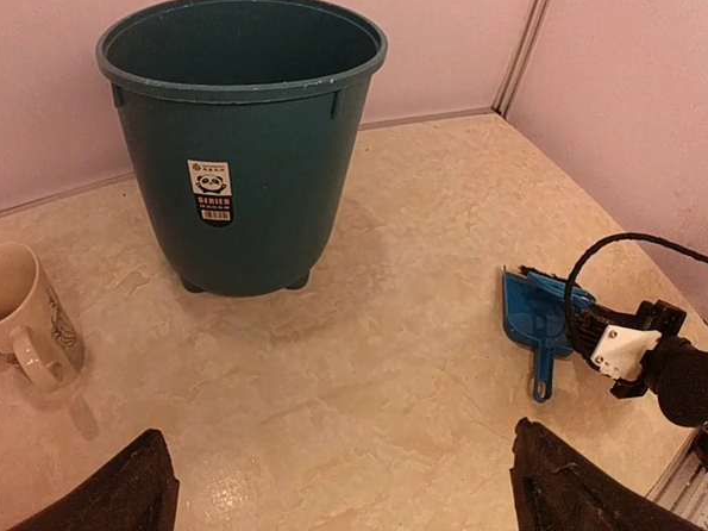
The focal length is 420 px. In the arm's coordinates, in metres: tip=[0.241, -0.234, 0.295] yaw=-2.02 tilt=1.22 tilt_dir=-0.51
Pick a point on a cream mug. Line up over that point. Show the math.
Cream mug: at (7, 301)
Going straight down, the gripper lands: below the picture
Offset right in the picture ≈ -0.297 m
Offset up in the picture ≈ 0.158 m
Picture right, in the arm's axes = (cos(yaw), sin(yaw)) = (cos(-2.02), sin(-2.02)) = (-0.434, -0.901)
Picture up, in the arm's axes = (-sin(yaw), cos(yaw)) = (0.901, -0.434)
Move = offset right · picture right + offset up · picture up = -0.297 · (-0.434, -0.901) + 0.158 · (0.901, -0.434) = (0.271, 0.199) m
Target = tip + move = (0.241, -0.234) + (0.271, 0.199) = (0.512, -0.035) m
Distance to move = √(0.271² + 0.199²) = 0.336 m
Lined up before the move (within 0.02 m)? 0.336 ≥ 0.02, so no
